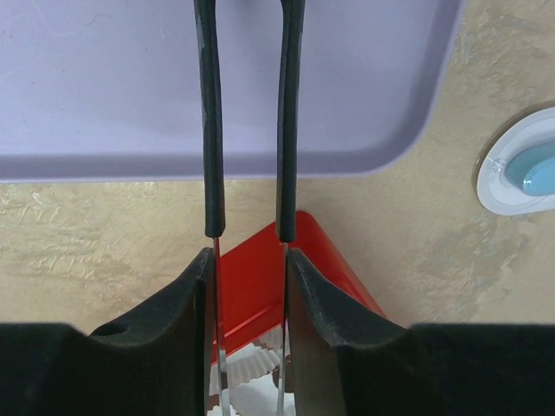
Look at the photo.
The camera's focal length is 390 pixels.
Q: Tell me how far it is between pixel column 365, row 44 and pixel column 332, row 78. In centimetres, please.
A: 2.1 cm
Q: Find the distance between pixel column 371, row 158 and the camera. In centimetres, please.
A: 20.8 cm
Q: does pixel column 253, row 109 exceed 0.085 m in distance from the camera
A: yes
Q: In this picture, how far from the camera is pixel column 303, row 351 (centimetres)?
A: 7.7 cm
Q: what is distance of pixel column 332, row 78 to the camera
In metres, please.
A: 0.184 m
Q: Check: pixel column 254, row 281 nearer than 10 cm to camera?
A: no
